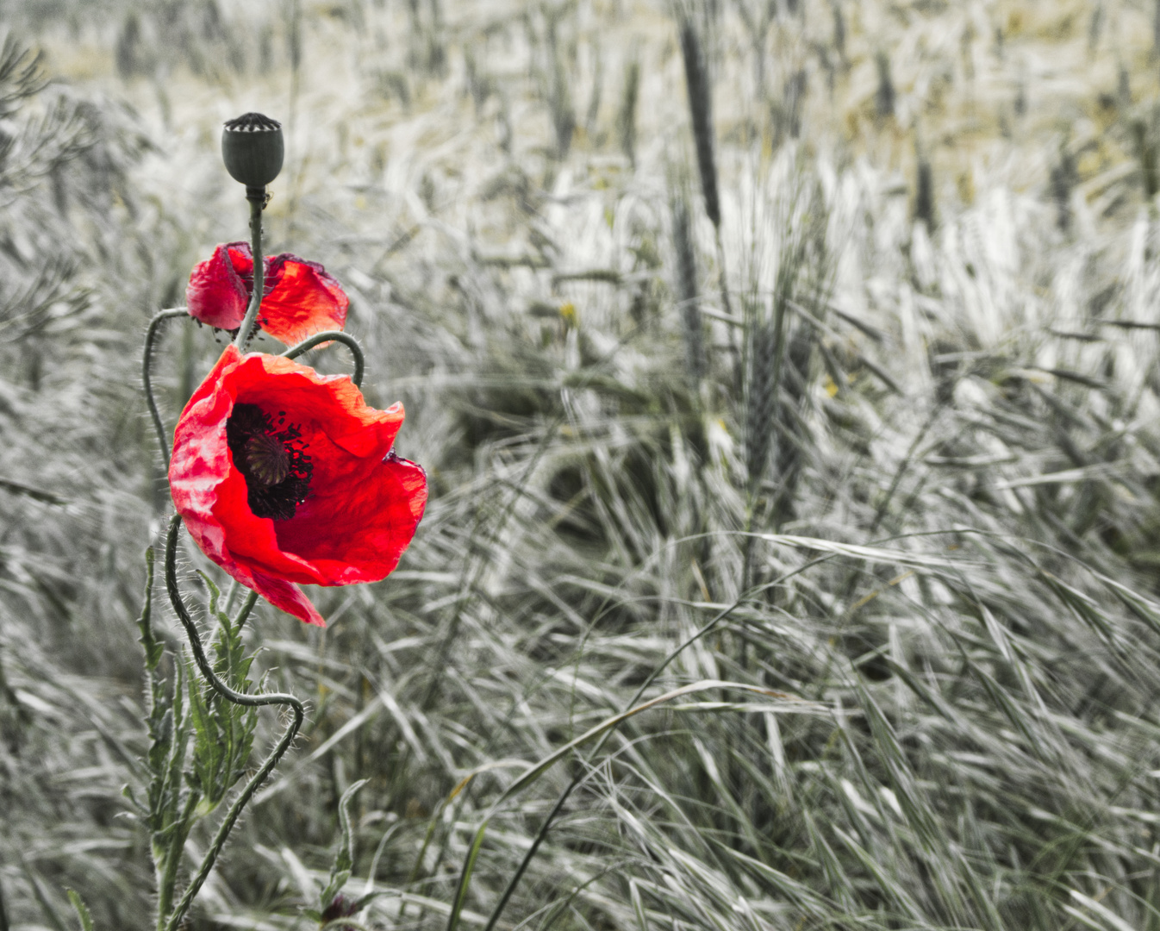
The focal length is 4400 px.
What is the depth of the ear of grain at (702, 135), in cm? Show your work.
Edges: (689, 19), (717, 227)
Actual span: about 10.4 cm
Span in pixels = sqrt((717 - 689)^2 + (227 - 19)^2) = 210 px
Depth = focal length * actual span / span in pixels = 4400 * 10.4 / 210 = 217.9 cm
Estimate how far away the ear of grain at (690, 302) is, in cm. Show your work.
Edges: (677, 196), (698, 381)
Actual span: about 8.5 cm
Span in pixels = sqrt((698 - 677)^2 + (381 - 196)^2) = 186 px
Depth = focal length * actual span / span in pixels = 4400 * 8.5 / 186 = 201.1 cm
